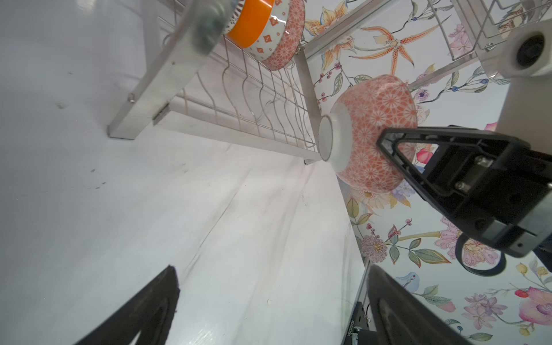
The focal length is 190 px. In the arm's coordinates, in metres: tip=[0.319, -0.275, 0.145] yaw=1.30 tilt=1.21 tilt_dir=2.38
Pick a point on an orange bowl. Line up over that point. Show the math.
Orange bowl: at (248, 29)
Spot straight below the gripper: (149, 281)
Gap right in the picture ≈ 0.014 m
Gap up in the picture ≈ 0.284 m
Picture right, in the arm's axes = (cos(yaw), sin(yaw)) = (cos(1.30), sin(1.30)) = (0.267, 0.964)
Picture up, in the arm's axes = (-sin(yaw), cos(yaw)) = (-0.964, 0.267)
Move = gap right * picture right + gap up * picture up = 0.014 * (0.267, 0.964) + 0.284 * (-0.964, 0.267) = (-0.270, 0.089) m
New position = tip + move = (0.319, -0.275) + (-0.270, 0.089) = (0.049, -0.186) m
Length of the move = sqrt((-0.270)^2 + 0.089^2) = 0.284 m
Lined up before moving (within 0.02 m)? 0.284 >= 0.02, so no
